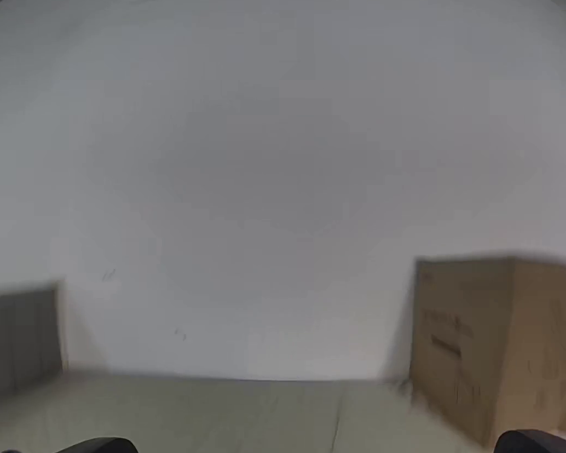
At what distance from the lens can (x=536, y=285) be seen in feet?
1.723

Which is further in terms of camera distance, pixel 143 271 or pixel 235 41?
pixel 235 41

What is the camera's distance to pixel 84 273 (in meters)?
1.166

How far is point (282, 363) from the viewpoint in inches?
43.18

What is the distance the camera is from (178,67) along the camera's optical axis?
4.206 ft

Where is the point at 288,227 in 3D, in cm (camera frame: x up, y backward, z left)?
(-0.3, -116.8, -2.1)

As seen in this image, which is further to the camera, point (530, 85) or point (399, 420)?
point (530, 85)

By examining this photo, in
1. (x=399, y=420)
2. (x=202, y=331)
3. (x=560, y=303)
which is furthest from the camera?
(x=202, y=331)

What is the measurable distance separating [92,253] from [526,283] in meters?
1.483

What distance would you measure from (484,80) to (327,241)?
3.720 ft

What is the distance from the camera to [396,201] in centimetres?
117.1

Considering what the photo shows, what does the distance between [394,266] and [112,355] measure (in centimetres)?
121.7

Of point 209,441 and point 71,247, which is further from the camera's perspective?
point 71,247

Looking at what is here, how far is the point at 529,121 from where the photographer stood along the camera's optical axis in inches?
47.30

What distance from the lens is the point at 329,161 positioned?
1.197 m

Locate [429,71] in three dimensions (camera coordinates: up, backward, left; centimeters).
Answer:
(74.7, -124.2, -64.1)

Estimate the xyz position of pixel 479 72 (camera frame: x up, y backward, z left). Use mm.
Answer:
(813, -1238, -919)

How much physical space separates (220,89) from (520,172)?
1386mm

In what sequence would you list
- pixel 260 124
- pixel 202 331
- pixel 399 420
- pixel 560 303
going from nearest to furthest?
pixel 560 303 < pixel 399 420 < pixel 202 331 < pixel 260 124

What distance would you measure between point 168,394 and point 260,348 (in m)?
0.382

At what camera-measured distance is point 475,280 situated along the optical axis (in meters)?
0.688

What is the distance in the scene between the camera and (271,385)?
3.321 ft

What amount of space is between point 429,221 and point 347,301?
1.521ft
